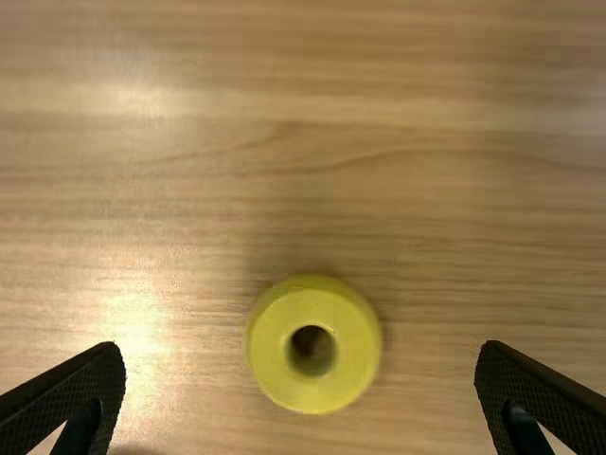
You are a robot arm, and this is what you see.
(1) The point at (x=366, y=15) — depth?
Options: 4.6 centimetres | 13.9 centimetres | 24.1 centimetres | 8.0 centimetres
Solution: 13.9 centimetres
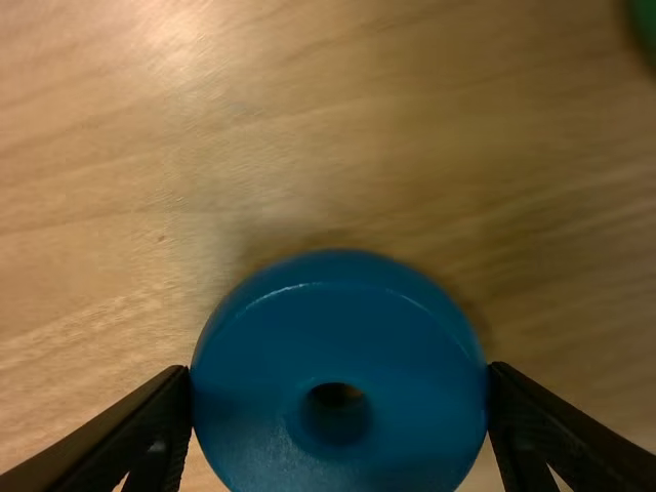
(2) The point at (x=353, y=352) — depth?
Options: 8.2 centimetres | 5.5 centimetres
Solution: 8.2 centimetres
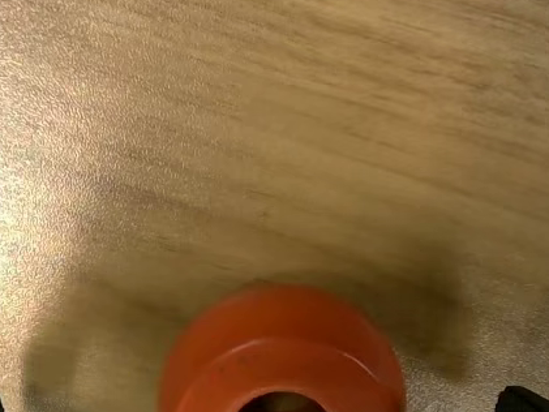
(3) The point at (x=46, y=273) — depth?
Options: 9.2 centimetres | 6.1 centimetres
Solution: 9.2 centimetres
